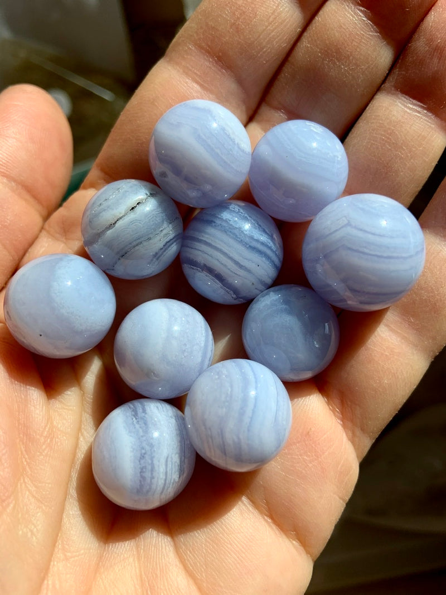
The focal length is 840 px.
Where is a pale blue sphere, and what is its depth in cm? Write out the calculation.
Location: (363, 252)
Edges: (305, 272), (422, 232)
Apparent span = sqrt((422 - 305)**2 + (272 - 232)**2) = 124 px
Real span ~ 2.2 cm
Distance from the camera = focal length * real span / apparent span = 840 * 2.2 / 124 = 14.9 cm
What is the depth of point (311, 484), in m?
0.154
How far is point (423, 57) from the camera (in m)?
0.161
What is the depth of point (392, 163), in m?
0.164
